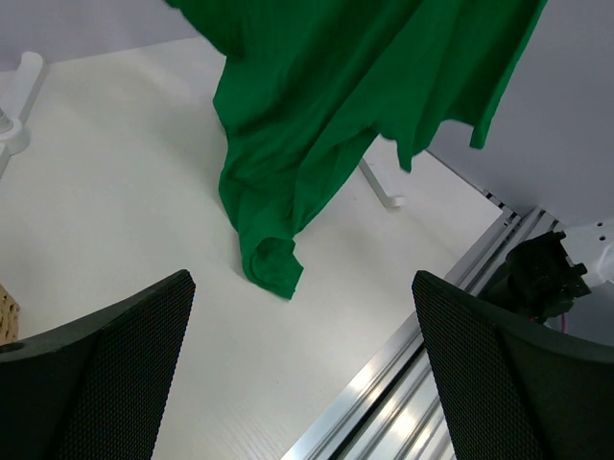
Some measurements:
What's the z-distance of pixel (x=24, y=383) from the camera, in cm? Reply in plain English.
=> Pixel (x=24, y=383) lies at roughly 6.1 cm from the camera.
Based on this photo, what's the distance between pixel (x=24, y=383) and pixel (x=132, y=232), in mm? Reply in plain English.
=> In the real scene, pixel (x=24, y=383) and pixel (x=132, y=232) are separated by 451 mm, point to point.
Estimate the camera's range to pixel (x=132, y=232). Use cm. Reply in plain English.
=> The camera sees pixel (x=132, y=232) at a depth of 47.5 cm.
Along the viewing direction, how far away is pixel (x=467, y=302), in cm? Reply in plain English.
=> Pixel (x=467, y=302) has a depth from the camera of 10.7 cm.
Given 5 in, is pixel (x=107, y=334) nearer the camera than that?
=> yes
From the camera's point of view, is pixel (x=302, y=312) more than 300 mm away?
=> yes
